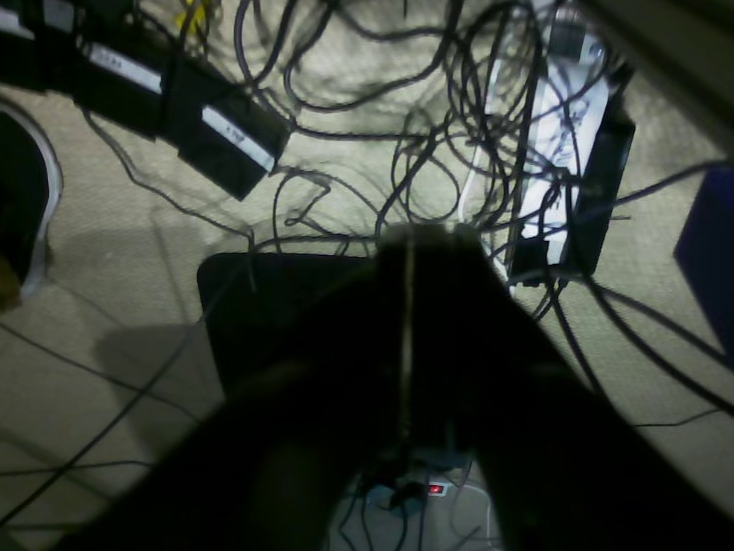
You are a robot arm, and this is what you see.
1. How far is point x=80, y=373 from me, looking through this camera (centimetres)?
89.3cm.
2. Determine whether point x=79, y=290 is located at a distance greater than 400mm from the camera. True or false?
True.
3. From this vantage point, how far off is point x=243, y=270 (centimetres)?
75.9cm.
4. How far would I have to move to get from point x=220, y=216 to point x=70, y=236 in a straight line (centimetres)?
21.8cm.
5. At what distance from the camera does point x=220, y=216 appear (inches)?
28.4in.
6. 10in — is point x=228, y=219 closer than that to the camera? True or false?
False.
